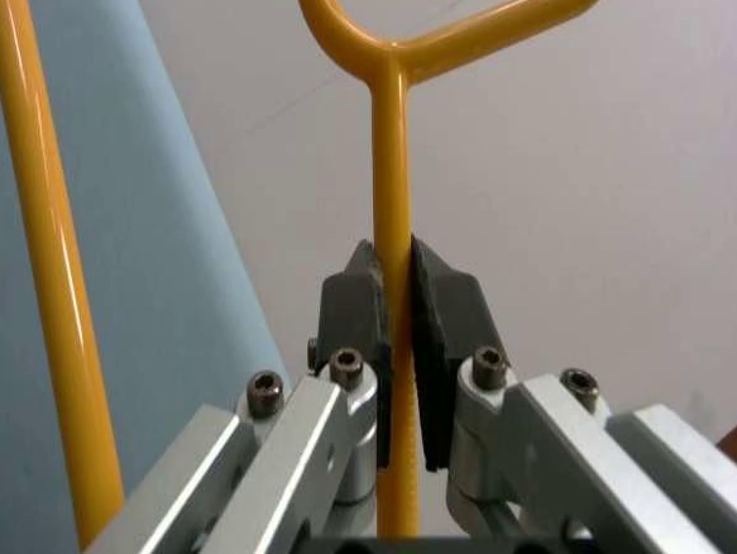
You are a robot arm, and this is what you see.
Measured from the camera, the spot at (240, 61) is 29 in away.
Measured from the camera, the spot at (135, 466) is 20 in away.
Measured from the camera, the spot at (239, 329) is 22 in away.
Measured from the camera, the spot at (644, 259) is 31 in away.
